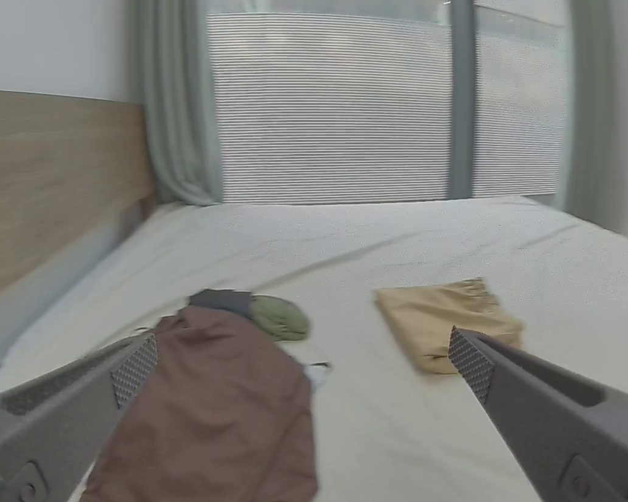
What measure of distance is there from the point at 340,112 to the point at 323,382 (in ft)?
4.379

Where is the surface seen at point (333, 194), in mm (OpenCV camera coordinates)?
(104, -293, 1639)

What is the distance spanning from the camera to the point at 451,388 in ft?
1.596

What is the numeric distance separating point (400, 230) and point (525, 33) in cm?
150.5

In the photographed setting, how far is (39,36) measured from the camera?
1.660 feet

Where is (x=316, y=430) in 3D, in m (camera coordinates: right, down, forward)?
(0.005, 0.254, 0.426)

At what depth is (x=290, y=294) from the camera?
0.746m

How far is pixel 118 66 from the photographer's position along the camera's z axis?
3.106ft

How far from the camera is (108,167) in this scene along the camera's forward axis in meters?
0.890

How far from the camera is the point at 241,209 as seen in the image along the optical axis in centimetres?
138.1

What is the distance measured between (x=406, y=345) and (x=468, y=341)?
20.06 inches

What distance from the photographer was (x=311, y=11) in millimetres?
1261

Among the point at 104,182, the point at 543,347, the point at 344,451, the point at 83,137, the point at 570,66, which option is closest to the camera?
the point at 344,451

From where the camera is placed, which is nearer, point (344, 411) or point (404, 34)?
point (344, 411)

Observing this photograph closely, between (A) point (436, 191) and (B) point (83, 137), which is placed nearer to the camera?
(B) point (83, 137)

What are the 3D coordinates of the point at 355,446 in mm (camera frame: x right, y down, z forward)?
(56, 264, 401)

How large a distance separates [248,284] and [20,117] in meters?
0.666

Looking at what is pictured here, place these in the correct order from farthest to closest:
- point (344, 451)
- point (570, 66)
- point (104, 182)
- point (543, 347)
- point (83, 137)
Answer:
point (570, 66) > point (104, 182) > point (83, 137) > point (543, 347) > point (344, 451)

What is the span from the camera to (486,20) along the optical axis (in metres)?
1.318

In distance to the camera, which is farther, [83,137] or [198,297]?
[83,137]

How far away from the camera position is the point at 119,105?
0.933 metres

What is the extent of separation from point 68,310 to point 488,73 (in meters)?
2.045

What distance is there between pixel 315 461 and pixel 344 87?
152.5 cm
